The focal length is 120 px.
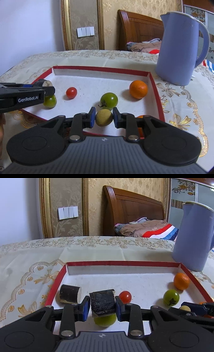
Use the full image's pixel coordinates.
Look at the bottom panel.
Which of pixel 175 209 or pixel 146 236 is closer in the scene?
pixel 146 236

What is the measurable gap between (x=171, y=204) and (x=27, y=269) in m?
3.876

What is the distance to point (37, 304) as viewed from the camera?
0.631 ft

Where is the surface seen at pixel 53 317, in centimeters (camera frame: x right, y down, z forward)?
(-4.4, 4.3, 8.3)

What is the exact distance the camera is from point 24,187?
1.779 feet

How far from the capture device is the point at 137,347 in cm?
4.7

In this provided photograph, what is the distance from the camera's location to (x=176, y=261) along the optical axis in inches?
15.13

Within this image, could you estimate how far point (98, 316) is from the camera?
0.416 ft

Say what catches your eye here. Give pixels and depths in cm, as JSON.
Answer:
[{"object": "orange", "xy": [181, 281], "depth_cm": 23.4}, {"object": "embroidered tablecloth", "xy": [16, 266], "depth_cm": 31.0}, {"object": "red cherry tomato", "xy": [125, 297], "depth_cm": 20.3}, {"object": "green tomato", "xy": [105, 320], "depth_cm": 14.5}, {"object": "red-rimmed white tray", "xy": [123, 263], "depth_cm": 28.6}, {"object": "wooden headboard", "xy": [128, 211], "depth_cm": 127.3}]

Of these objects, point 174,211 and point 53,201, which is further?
point 174,211

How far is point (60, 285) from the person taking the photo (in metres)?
0.226

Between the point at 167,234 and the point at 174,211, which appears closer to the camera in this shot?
the point at 167,234

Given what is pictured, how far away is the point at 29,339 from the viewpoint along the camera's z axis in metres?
0.044

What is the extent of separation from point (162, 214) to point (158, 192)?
0.518m

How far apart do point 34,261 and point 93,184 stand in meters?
0.951

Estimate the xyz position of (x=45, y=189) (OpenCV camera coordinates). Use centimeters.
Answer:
(-40.1, -51.8, 59.1)

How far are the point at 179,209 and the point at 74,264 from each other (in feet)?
12.203

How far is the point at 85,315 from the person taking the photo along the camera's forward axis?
3.86 inches
